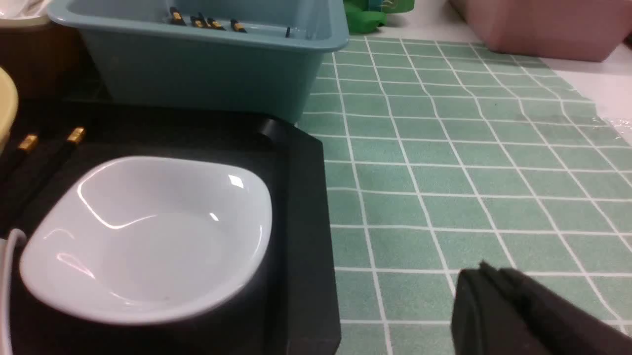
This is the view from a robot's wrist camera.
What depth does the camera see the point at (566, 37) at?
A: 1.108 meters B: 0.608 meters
B
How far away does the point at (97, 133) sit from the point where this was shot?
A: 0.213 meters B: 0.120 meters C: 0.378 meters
C
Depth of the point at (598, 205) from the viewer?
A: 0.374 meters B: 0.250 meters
A
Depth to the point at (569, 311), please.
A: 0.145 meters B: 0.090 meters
B
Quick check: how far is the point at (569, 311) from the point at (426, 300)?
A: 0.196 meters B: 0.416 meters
A
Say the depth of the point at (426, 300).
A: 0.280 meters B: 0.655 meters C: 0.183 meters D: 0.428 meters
A
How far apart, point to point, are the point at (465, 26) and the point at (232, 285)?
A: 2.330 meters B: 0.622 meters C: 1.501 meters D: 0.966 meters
B
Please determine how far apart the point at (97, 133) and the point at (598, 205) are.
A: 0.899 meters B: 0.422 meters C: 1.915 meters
B
